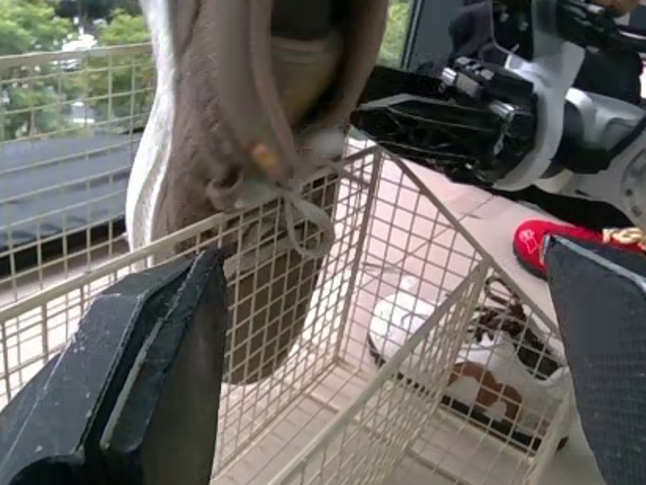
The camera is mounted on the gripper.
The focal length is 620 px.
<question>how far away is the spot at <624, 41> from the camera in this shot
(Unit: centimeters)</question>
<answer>The depth of the spot at <624, 41> is 28.3 cm.</answer>
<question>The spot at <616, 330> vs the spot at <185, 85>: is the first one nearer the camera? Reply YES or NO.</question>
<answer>YES.</answer>
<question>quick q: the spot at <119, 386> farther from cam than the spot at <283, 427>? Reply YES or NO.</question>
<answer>NO.</answer>
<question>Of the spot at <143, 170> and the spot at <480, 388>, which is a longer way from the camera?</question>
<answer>Between the spot at <143, 170> and the spot at <480, 388>, the one lying at greater depth is the spot at <480, 388>.</answer>
